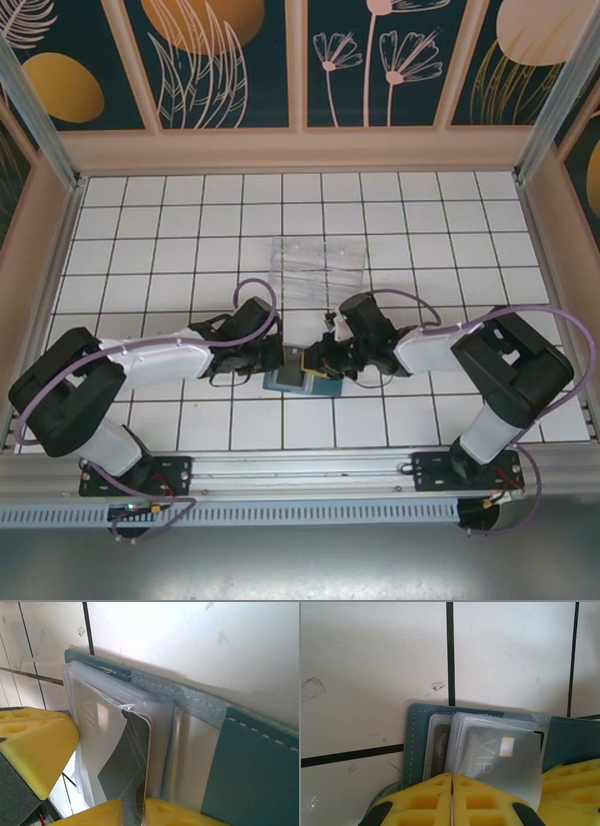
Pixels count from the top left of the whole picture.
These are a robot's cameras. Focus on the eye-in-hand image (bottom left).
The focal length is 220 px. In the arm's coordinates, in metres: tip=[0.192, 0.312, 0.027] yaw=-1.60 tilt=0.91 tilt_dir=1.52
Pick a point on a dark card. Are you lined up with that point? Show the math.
Dark card: at (131, 765)
Spot straight below the gripper: (137, 806)
Error right in the picture ≈ -0.004 m
Error up in the picture ≈ 0.019 m
Picture right, in the arm's axes = (cos(yaw), sin(yaw)) = (cos(-1.60), sin(-1.60)) = (-0.029, -1.000)
Picture up, in the arm's axes = (-sin(yaw), cos(yaw)) = (1.000, -0.029)
Move = error right · picture right + error up · picture up = -0.004 · (-0.029, -1.000) + 0.019 · (1.000, -0.029) = (0.019, 0.003) m
Goal = tip + move = (0.192, 0.312) + (0.019, 0.003) = (0.211, 0.315) m
Length of the move = √(0.019² + 0.003²) = 0.019 m
Lined up (within 0.02 m)? 0.019 < 0.02, so yes
